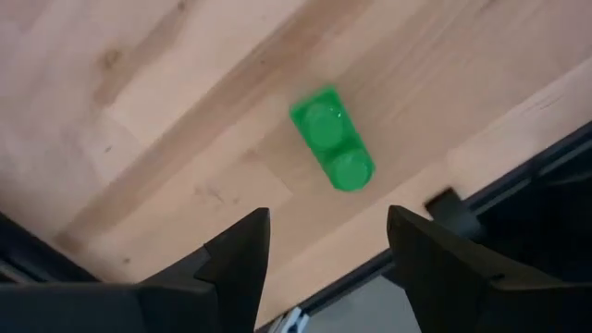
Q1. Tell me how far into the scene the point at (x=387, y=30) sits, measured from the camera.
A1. about 18.6 centimetres

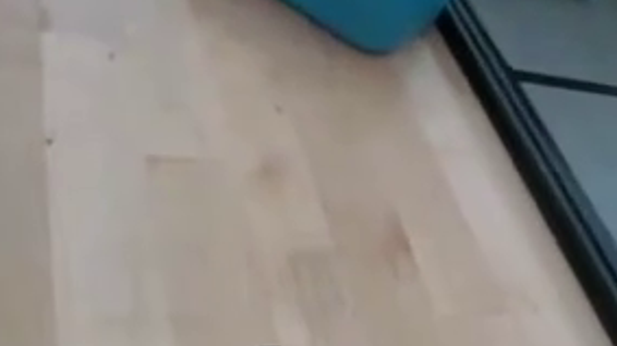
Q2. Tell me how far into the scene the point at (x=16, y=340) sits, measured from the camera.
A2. about 29.5 centimetres

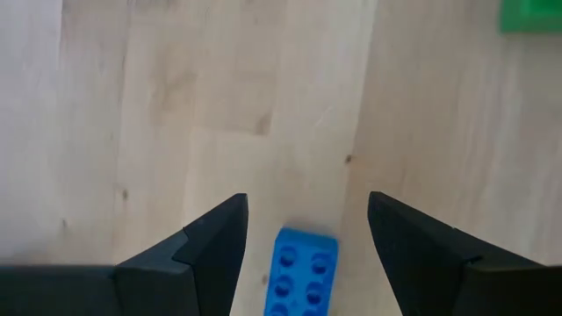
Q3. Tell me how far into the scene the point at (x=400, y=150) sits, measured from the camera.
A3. about 14.5 centimetres

